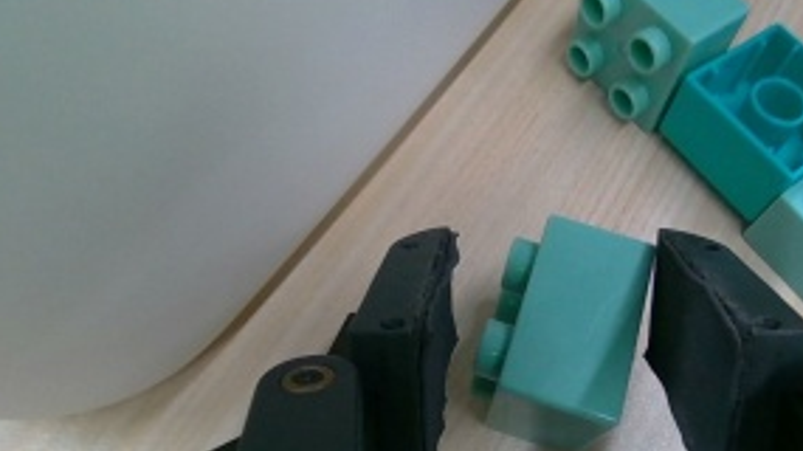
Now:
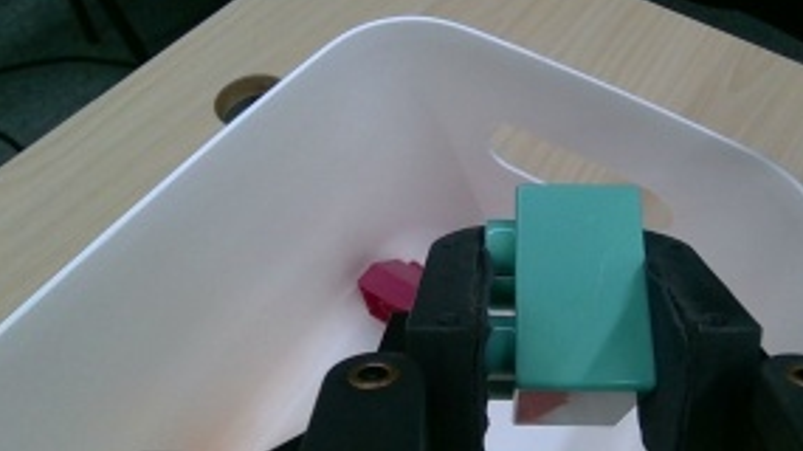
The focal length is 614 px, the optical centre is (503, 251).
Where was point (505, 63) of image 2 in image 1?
out of view
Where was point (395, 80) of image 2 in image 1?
out of view
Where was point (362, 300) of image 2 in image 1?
out of view
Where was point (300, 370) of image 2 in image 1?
out of view
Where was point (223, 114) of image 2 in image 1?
out of view
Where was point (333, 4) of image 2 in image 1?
out of view
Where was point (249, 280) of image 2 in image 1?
out of view
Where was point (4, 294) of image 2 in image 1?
out of view
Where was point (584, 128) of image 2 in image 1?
out of view
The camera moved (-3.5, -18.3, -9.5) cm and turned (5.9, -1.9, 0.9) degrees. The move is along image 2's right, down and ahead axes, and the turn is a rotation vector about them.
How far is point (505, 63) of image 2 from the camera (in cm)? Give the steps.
Match in image 1: out of view, so can't triangulate
Estimated depth ~ 22.4 cm
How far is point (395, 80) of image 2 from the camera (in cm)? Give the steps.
Match in image 1: out of view, so can't triangulate
Estimated depth ~ 24.3 cm
